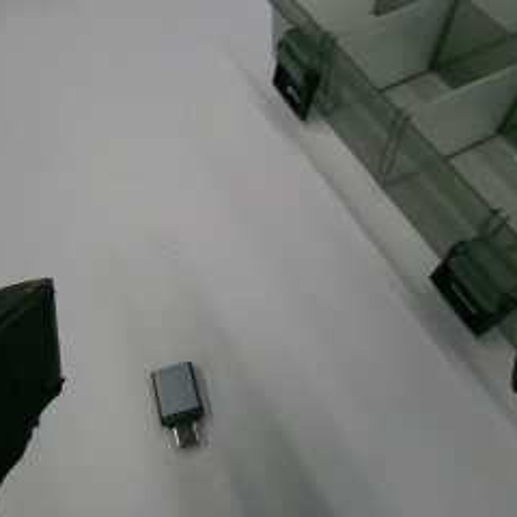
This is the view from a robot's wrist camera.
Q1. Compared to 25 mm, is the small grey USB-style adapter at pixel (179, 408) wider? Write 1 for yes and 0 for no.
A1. 0

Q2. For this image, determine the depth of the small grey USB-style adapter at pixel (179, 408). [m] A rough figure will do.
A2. around 0.15 m

